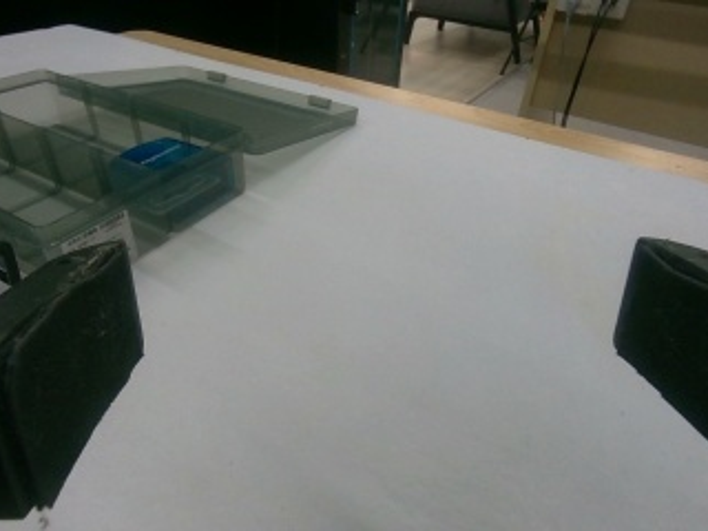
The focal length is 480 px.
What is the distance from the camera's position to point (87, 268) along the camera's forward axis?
0.231ft

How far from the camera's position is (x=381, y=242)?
0.878 ft

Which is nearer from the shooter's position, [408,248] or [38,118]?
[408,248]

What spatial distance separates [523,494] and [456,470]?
0.022 meters

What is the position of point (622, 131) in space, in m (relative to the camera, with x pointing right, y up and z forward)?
(0.770, 0.384, 1.389)

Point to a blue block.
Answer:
(162,155)

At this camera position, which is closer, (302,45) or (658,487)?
(658,487)

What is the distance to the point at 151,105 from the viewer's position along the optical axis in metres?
0.316

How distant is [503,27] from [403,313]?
3428 mm

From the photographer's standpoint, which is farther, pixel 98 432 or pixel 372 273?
pixel 372 273

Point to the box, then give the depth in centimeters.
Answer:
(40,175), 30.0 centimeters

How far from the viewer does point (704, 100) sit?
4.070 ft

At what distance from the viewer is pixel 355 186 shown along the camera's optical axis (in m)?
0.317

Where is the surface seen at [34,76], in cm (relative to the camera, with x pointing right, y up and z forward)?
(-23.6, 14.0, 34.6)

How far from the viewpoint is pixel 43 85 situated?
34.9cm

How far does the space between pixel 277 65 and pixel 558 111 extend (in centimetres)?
115.3

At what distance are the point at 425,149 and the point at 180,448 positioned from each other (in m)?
0.278

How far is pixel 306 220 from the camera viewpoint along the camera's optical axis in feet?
0.927

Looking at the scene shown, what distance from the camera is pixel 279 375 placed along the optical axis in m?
0.191
